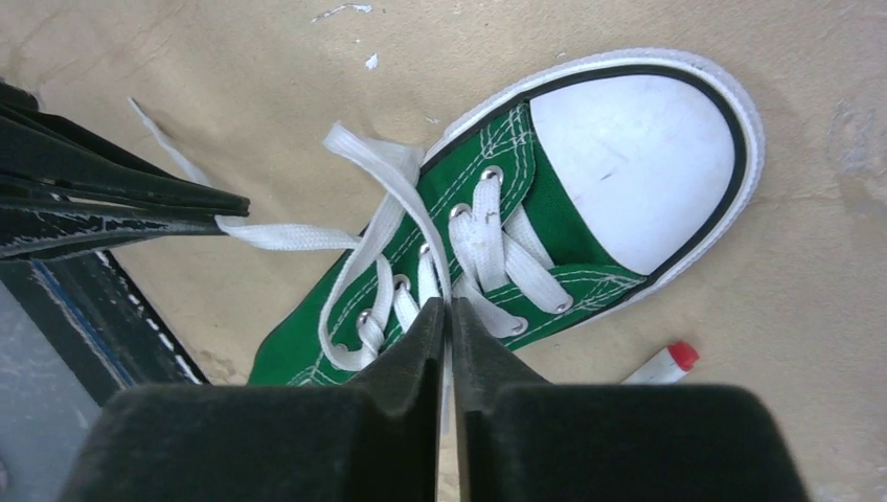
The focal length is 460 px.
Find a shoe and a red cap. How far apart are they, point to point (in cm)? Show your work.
Shoe: at (581, 187), depth ≈ 14.3 cm
Red cap: at (682, 350), depth ≈ 18.4 cm
Offset across the image ≈ 8.0 cm
Depth offset = 18.4 − 14.3 = 4.1 cm
Straight-line distance = √(offset across the image² + depth offset²) = √(8.0² + 4.1²) = 9.0 cm
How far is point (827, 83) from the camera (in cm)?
14.7
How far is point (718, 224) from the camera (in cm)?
13.9
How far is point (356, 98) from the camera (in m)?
0.20
